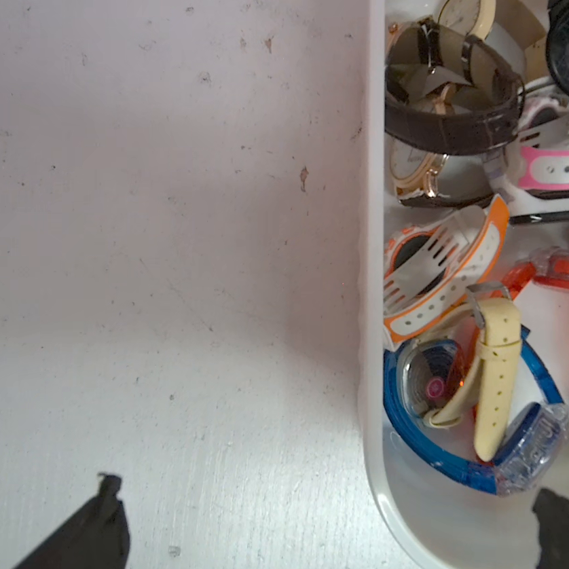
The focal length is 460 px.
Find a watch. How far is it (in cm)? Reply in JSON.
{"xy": [442, 257], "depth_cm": 19.3}
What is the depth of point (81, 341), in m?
0.20
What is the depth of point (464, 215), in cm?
19.5
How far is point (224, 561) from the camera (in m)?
0.20
